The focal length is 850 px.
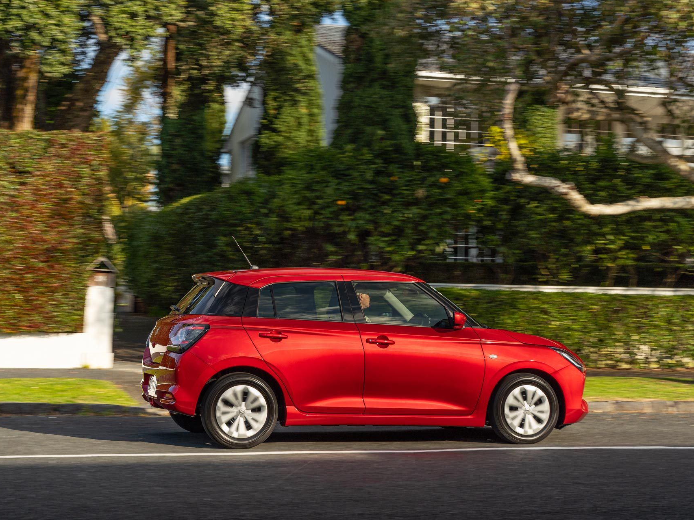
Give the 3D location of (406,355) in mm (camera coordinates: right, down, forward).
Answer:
(579, 928, 8243)

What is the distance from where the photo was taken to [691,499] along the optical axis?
6.20 metres

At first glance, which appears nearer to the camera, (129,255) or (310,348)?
(310,348)

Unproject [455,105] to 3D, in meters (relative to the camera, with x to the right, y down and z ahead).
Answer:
(2.05, -2.92, 16.03)

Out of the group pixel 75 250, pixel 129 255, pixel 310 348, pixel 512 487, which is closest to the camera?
pixel 512 487

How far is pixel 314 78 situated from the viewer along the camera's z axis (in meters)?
20.1

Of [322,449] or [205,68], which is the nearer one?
[322,449]

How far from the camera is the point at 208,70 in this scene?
1928cm

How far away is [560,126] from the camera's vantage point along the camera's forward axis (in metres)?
21.5

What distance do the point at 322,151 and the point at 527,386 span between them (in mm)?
8312

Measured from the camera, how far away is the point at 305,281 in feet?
27.6

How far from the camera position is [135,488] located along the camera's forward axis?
6.18 meters

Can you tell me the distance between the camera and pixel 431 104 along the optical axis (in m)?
18.2

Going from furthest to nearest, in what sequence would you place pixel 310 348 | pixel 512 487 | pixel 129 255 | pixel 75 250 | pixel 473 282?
pixel 129 255
pixel 473 282
pixel 75 250
pixel 310 348
pixel 512 487

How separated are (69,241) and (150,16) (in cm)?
516

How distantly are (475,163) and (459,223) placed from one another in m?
1.26

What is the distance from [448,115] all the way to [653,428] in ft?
28.1

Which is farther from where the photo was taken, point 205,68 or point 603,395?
point 205,68

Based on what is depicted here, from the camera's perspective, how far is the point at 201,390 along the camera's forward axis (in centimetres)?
787

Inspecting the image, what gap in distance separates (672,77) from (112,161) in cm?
996

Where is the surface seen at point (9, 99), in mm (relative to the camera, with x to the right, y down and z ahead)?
(-7285, -3475, 18370)

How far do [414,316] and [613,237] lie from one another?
29.5ft

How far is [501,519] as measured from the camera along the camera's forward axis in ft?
18.1
